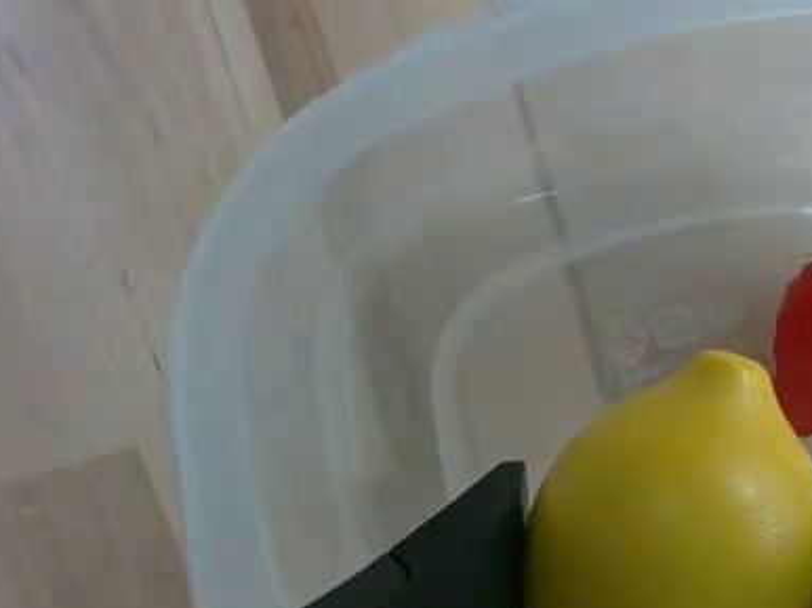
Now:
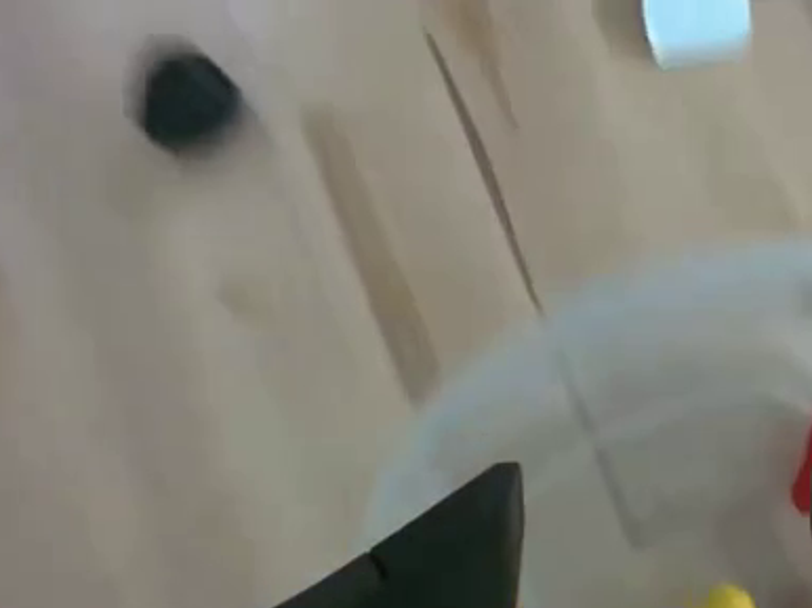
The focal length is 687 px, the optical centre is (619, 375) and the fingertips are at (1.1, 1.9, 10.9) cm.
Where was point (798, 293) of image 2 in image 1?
out of view
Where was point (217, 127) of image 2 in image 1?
out of view
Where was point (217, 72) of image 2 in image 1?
out of view
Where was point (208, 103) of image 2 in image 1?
out of view
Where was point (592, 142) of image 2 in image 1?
out of view
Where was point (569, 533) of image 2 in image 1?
[520, 371]
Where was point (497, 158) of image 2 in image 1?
out of view
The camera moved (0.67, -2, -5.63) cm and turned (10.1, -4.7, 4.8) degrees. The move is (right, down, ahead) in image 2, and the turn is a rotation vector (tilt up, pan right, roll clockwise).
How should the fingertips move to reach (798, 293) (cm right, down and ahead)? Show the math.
Match in image 1: out of view, so can't triangulate
Depth by eye ≈ 21.6 cm
Right of the camera = (x - centre x) × depth / focal length = (798 - 619) × 21.6 / 687 = 5.6 cm
Down from the camera = (y - centre y) × depth / focal length = (293 - 375) × 21.6 / 687 = -2.6 cm
From the fingertips = (right, down, depth) - fingertips = (5.6, -2.6, 21.6) - (1.1, 1.9, 10.9) = (4.5, -4.5, 10.7) cm
Between the fingers? no
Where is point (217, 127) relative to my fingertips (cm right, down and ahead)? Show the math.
Match in image 1: out of view, so can't triangulate
Depth by eye ≈ 18.7 cm
Right of the camera ≈ -11.1 cm
Down from the camera ≈ -6.9 cm
From the fingertips = (right, down, depth) - fingertips = (-11.1, -6.9, 18.7) - (1.1, 1.9, 10.9) = (-12.2, -8.8, 7.8) cm
Between the fingers? no
